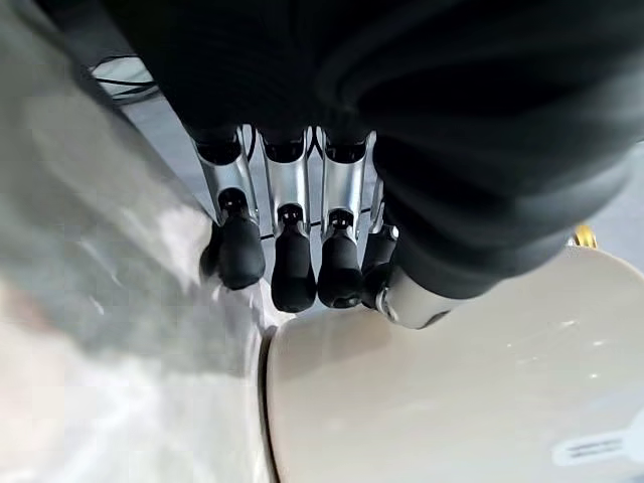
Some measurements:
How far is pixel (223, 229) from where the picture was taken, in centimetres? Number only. 13.4
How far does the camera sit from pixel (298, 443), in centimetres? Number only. 11.8
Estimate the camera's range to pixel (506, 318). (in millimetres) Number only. 115
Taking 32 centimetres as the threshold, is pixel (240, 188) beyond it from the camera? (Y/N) N
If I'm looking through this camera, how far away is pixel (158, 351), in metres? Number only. 0.082
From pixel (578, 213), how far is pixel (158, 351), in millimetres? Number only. 102
